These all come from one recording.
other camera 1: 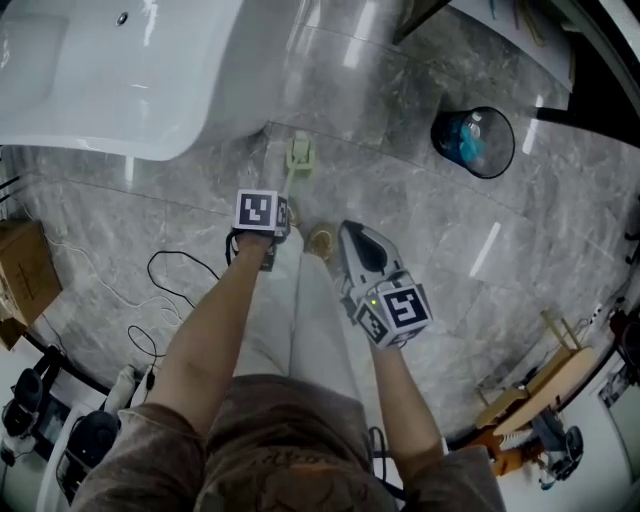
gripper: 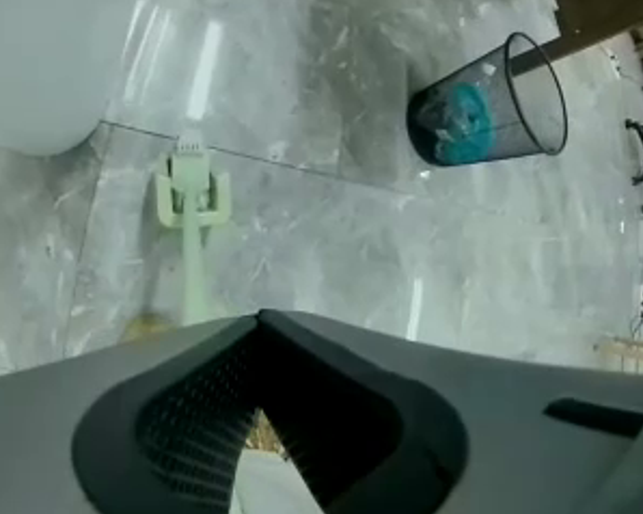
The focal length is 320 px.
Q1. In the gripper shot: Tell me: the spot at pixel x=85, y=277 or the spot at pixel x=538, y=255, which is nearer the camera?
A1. spot at pixel x=85, y=277

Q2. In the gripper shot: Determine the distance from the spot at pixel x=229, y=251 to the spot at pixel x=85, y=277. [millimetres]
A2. 226

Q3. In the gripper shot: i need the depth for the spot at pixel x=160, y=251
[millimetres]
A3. 468

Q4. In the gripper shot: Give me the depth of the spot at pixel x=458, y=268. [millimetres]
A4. 808

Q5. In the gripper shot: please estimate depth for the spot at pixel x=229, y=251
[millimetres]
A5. 519

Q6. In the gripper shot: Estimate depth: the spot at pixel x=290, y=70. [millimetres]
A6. 529

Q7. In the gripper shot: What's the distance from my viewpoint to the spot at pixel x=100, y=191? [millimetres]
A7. 408

